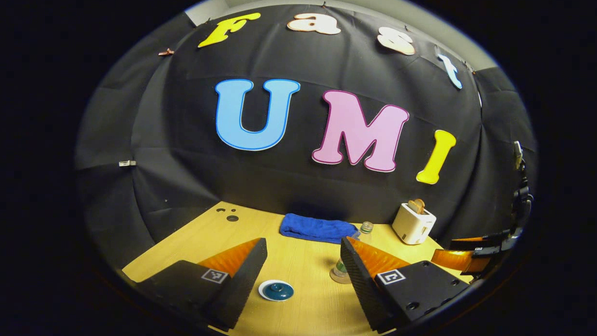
**How far do you reckon the bottle at <366, 228> is from the spot at pixel <324, 92>? Roughly is fine. Answer in a sentence.**
A straight line from the bottle at <366, 228> to the spot at pixel <324, 92> would be 51 centimeters long.

**How far do you reckon the spot at pixel <300, 186> is from the wooden table at <301, 264>? Roughly is fine. Answer in a sentence.**
A straight line from the spot at pixel <300, 186> to the wooden table at <301, 264> would be 34 centimeters long.

**How far do you reckon the spot at pixel <323, 180> is from the spot at pixel <305, 152>? Roughly is fine. Answer in a sentence.**
A straight line from the spot at pixel <323, 180> to the spot at pixel <305, 152> would be 15 centimeters long.

**How far do you reckon the spot at pixel <344, 65> is from the spot at pixel <392, 81>? Roughly is fine. Answer in a sentence.**
A straight line from the spot at pixel <344, 65> to the spot at pixel <392, 81> would be 21 centimeters long.

**What's the distance from my viewpoint to the bottle at <366, 228>? Roughly is fine. Answer in a sentence.**
Looking through the camera, the bottle at <366, 228> is about 31 centimeters away.

**how far away is the wooden table at <301, 264> from the camera in this shot
Roughly is fine. Answer in a sentence.**
The estimated depth of the wooden table at <301, 264> from the camera is 40 centimeters.

